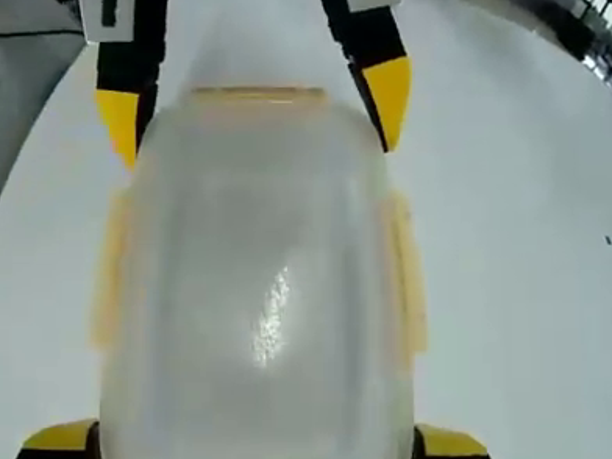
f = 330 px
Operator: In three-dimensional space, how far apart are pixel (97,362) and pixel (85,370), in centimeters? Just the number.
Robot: 1.0
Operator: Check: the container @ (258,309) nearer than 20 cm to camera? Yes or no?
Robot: yes
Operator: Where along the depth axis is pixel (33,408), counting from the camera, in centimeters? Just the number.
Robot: 12.7
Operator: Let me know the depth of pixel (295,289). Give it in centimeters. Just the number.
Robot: 14.1
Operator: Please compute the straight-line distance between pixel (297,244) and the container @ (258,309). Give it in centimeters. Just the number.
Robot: 3.5
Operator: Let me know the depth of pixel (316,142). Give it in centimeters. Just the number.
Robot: 16.9
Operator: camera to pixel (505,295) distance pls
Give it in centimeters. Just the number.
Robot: 20.1
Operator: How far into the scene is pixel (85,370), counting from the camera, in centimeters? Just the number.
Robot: 14.5
